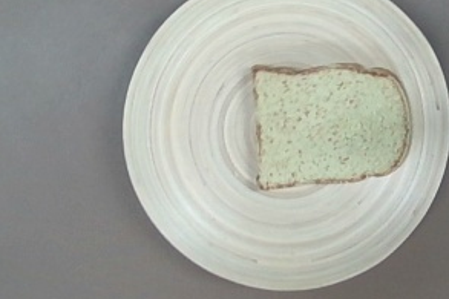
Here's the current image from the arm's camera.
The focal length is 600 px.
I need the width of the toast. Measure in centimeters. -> About 14.4 centimetres.
